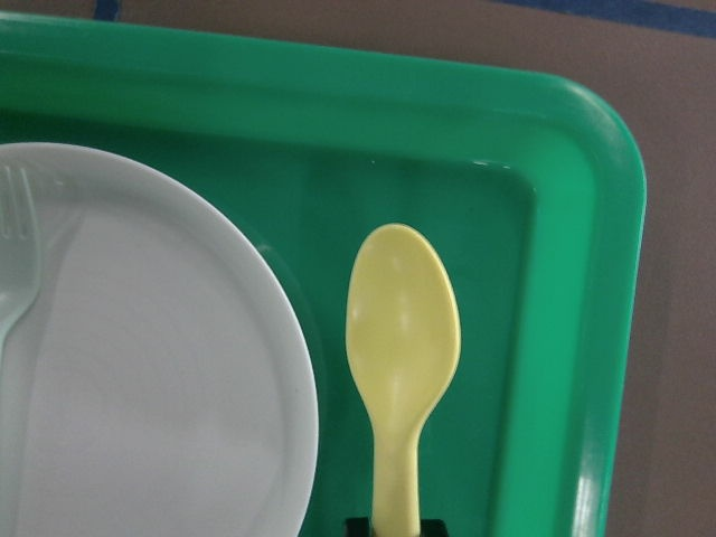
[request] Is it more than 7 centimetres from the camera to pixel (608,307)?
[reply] Yep
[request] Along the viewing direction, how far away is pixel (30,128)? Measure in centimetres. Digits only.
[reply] 19.1
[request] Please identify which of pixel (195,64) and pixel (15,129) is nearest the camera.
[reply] pixel (195,64)
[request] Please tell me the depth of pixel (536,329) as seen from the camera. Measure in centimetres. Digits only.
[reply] 18.3
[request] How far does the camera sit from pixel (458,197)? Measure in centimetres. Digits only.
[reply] 19.0
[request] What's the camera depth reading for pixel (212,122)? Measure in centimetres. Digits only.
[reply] 18.3
